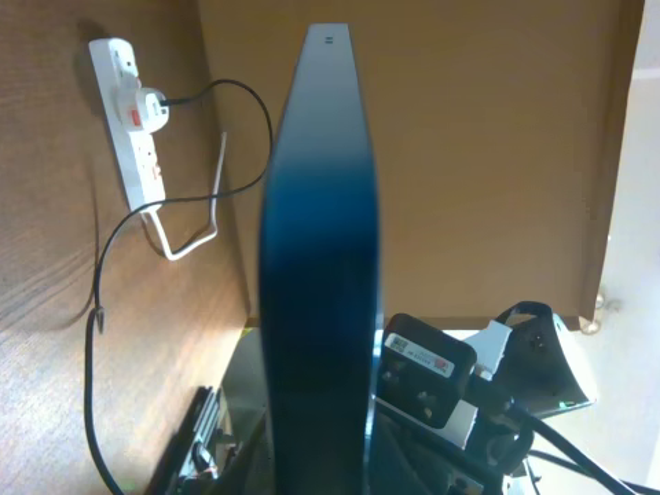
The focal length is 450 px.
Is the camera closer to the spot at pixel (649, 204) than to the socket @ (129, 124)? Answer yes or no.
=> no
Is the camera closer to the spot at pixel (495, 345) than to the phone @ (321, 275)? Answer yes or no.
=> no
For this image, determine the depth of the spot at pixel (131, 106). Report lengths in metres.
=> 0.509 metres
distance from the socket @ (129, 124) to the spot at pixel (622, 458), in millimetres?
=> 3841 millimetres
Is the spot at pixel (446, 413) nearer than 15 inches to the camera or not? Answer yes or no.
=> yes
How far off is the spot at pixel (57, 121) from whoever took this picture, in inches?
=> 17.5 inches
